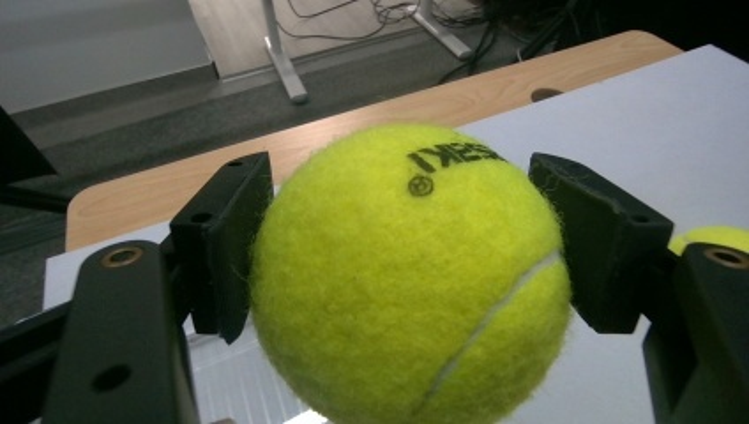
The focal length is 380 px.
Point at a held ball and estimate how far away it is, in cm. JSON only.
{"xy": [410, 272], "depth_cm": 6.6}
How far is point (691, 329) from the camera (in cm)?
6.2
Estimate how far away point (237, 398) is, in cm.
24.5
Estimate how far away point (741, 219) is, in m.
0.338
